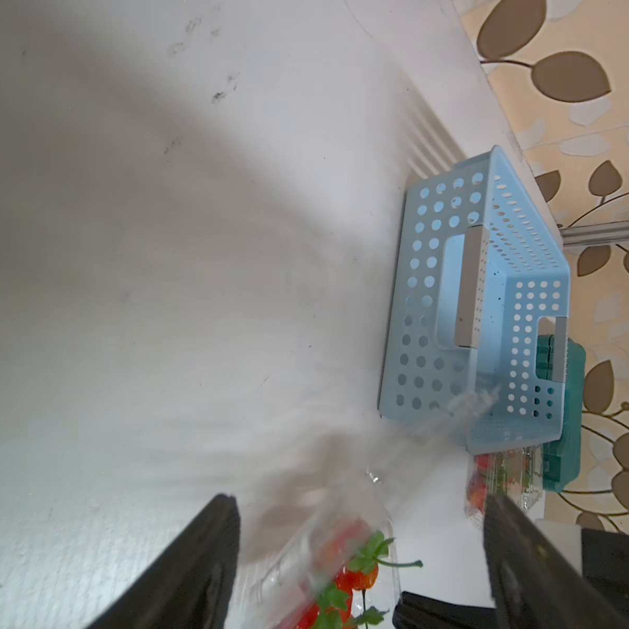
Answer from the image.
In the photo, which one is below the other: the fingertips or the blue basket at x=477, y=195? the fingertips
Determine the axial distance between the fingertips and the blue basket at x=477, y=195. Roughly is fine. roughly 20 cm
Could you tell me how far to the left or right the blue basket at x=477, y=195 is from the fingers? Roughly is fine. 8 cm right
